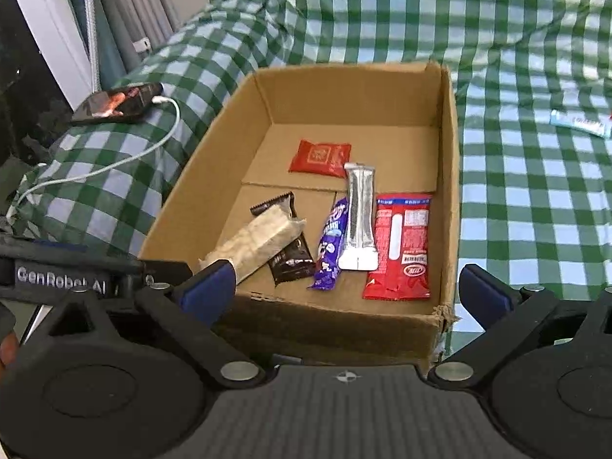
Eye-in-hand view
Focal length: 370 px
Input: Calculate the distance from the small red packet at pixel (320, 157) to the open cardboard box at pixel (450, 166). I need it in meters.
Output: 0.201 m
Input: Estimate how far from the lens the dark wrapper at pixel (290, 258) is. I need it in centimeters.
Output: 37.2 cm
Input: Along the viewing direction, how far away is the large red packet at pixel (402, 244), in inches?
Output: 14.7 in
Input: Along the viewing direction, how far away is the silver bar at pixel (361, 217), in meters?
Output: 0.400 m
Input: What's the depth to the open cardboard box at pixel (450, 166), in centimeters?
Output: 33.2 cm
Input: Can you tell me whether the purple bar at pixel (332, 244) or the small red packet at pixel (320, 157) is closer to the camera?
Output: The purple bar
